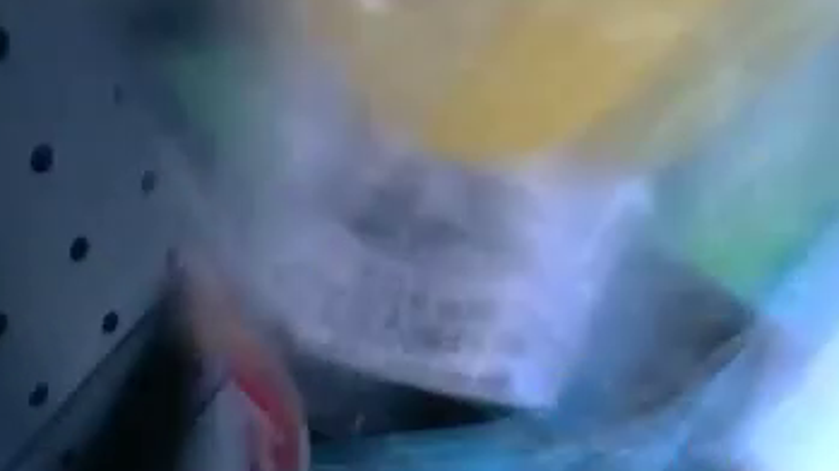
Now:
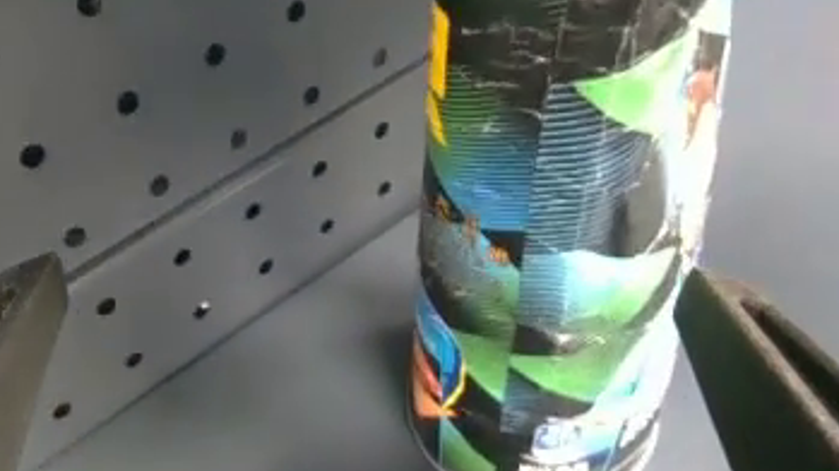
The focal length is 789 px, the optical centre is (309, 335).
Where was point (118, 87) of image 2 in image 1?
out of view
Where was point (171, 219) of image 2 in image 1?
out of view
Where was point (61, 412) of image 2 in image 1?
out of view
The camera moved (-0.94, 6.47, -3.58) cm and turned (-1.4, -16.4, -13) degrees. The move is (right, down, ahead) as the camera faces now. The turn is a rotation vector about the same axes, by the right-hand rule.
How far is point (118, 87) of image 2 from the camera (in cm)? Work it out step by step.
In image 1: out of view, so can't triangulate
Estimated depth ≈ 17.7 cm
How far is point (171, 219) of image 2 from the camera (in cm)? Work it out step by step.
In image 1: out of view, so can't triangulate
Estimated depth ≈ 20.9 cm
